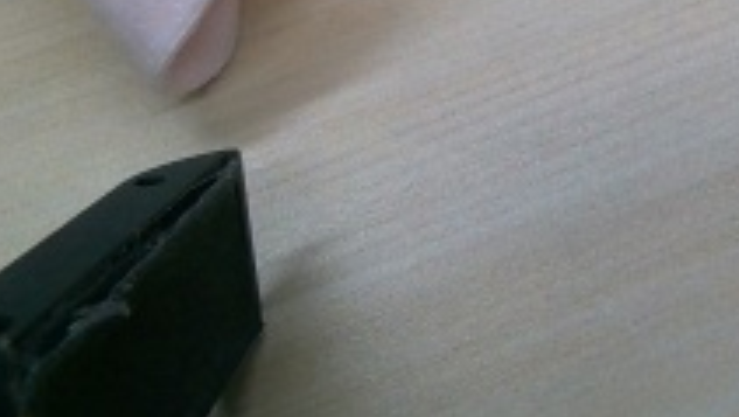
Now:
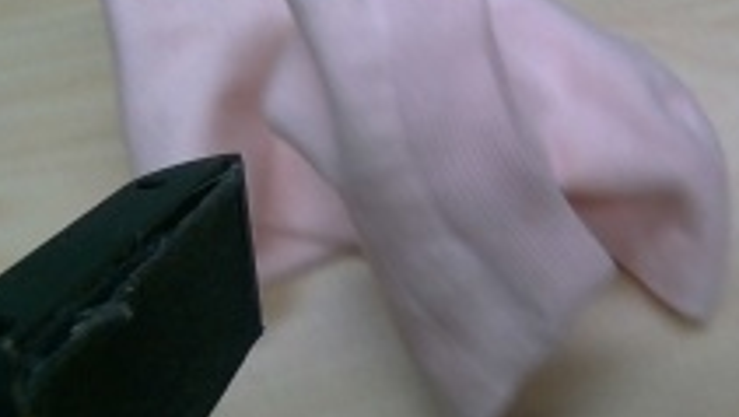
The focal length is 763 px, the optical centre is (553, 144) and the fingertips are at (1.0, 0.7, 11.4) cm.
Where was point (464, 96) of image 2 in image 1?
out of view
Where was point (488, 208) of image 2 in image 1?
out of view
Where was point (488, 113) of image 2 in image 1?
out of view
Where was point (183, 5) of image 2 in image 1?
out of view
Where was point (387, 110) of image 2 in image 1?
out of view
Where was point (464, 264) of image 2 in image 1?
out of view
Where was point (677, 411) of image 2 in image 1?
[487, 46]
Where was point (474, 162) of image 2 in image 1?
out of view
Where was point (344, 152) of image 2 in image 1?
out of view
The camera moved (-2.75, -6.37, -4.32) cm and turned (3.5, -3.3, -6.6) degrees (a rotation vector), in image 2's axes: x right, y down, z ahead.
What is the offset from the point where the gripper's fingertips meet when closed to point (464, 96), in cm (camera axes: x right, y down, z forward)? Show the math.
In image 1: out of view, so can't triangulate
Depth ≈ 13.3 cm
Right of the camera = (x − centre x) × depth / focal length = (464 − 553) × 13.3 / 763 = -1.6 cm
Down from the camera = (y − centre y) × depth / focal length = (96 − 144) × 13.3 / 763 = -0.8 cm
Offset = (right, down, depth) − fingertips = (-1.6, -0.8, 13.3) − (1.0, 0.7, 11.4) = (-2.6, -1.5, 1.9) cm
Between the fingers? no
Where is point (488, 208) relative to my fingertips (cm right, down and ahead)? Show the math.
In image 1: out of view, so can't triangulate
Depth ≈ 13.3 cm
Right of the camera = (x − centre x) × depth / focal length = (488 − 553) × 13.3 / 763 = -1.1 cm
Down from the camera = (y − centre y) × depth / focal length = (208 − 144) × 13.3 / 763 = 1.1 cm
Offset = (right, down, depth) − fingertips = (-1.1, 1.1, 13.3) − (1.0, 0.7, 11.4) = (-2.1, 0.4, 1.9) cm
Between the fingers? no
